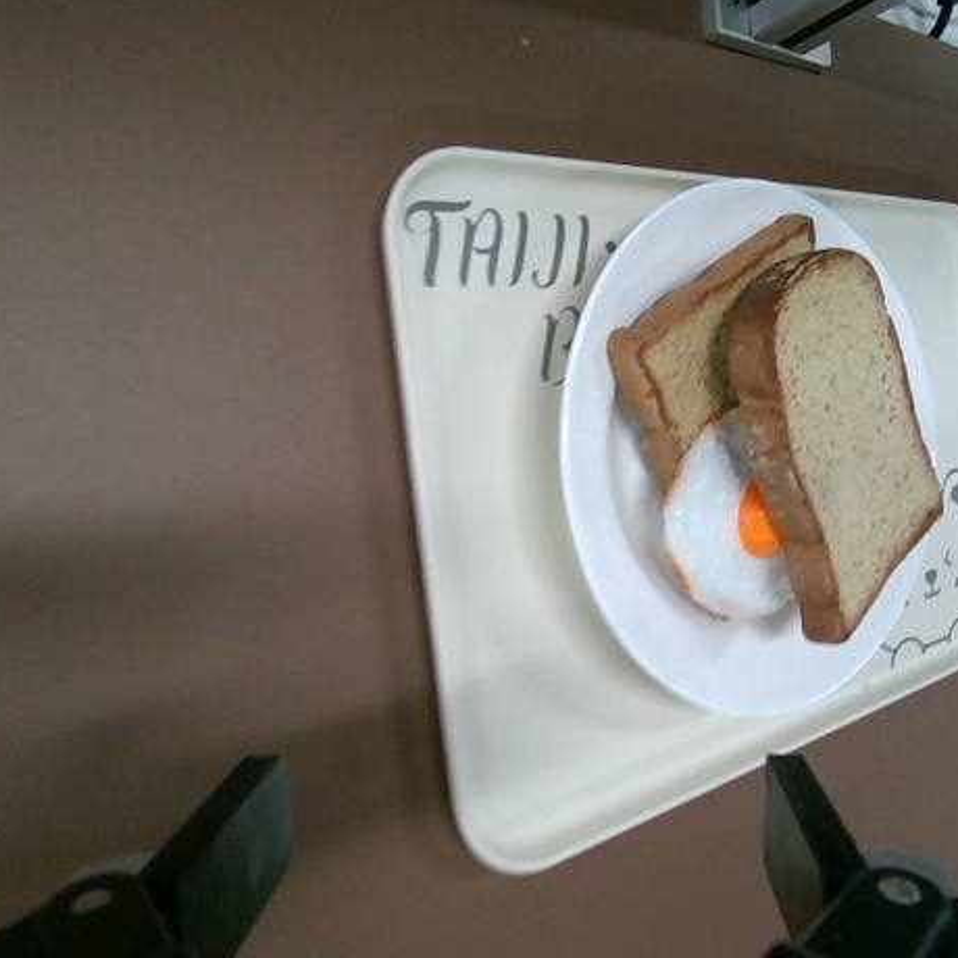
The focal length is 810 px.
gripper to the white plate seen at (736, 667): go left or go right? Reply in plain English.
The side of the gripper that the white plate seen at (736, 667) is on is the right.
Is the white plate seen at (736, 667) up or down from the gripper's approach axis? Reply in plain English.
For pointing at the white plate seen at (736, 667), the required vertical shift in the gripper's own frame is down.
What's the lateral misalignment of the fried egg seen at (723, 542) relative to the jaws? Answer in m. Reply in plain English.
Relative to the jaws, the side-to-side position of the fried egg seen at (723, 542) is 0.067m to the right.
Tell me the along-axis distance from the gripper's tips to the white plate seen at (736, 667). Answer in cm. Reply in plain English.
The white plate seen at (736, 667) lies ahead of the gripper tips, along the gripper axis, by 17.3cm.
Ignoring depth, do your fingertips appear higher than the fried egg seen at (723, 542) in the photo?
No.
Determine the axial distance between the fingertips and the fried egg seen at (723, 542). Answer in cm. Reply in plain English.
To be level with the fried egg seen at (723, 542), the gripper must still advance 16.0cm.
